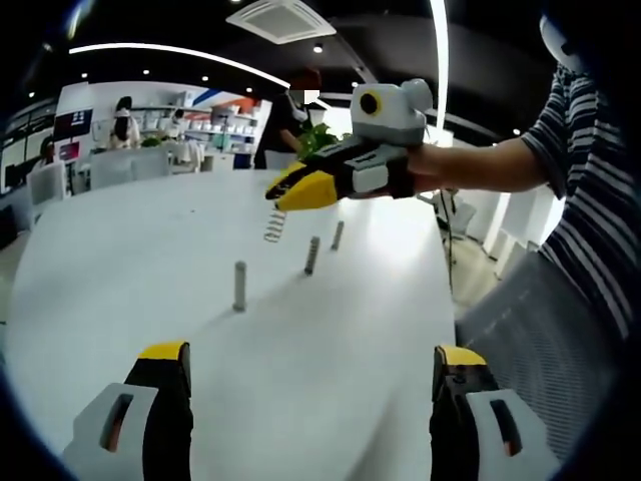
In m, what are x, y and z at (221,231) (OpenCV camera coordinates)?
(-0.189, -0.035, 0.391)

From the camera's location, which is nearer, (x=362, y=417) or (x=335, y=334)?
(x=362, y=417)

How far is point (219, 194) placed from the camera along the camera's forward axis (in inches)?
25.06

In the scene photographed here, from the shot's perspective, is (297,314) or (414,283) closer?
(297,314)

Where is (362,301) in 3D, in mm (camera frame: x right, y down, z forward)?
(62, 72, 284)

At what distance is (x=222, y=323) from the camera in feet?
0.652

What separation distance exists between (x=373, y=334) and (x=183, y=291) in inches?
9.29

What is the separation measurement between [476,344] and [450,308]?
0.310 ft

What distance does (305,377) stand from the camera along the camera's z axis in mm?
164

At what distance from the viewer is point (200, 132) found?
12.546 feet

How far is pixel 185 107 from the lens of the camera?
3463 millimetres

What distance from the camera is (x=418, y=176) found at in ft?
0.726

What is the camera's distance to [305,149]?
91.4 centimetres

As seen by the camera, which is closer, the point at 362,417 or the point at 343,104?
the point at 362,417

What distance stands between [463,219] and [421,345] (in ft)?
9.962

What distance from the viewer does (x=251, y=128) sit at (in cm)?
476.2

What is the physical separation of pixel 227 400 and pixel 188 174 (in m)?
1.123
